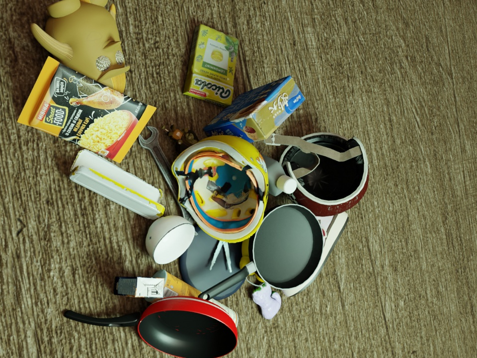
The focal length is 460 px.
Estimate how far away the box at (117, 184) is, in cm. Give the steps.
Edges: (73, 162), (164, 208)
True size across the line of sight ≈ 21.5 cm
Size in pixels = √((164 − 73)² + (208 − 162)²) = 102 px
Distance = focal length × true size ÷ size in pixels = 460 × 21.5 ÷ 102 = 97.0 cm
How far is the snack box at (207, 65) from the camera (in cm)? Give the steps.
Edges: (219, 31), (206, 100)
True size across the line of sight ≈ 17.3 cm
Size in pixels = √((219 − 206)² + (100 − 31)²) = 70 px
Distance = focal length × true size ÷ size in pixels = 460 × 17.3 ÷ 70 = 113.7 cm
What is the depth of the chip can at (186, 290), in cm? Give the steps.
Edges: (145, 298), (237, 324)
True size across the line of sight ≈ 21.8 cm
Size in pixels = √((237 − 145)² + (324 − 298)²) = 96 px
Distance = focal length × true size ÷ size in pixels = 460 × 21.8 ÷ 96 = 104.5 cm
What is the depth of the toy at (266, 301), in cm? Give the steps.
Edges: (254, 289), (277, 312)
True size across the line of sight ≈ 8.3 cm
Size in pixels = √((277 − 254)² + (312 − 289)²) = 33 px
Distance = focal length × true size ÷ size in pixels = 460 × 8.3 ÷ 33 = 115.7 cm
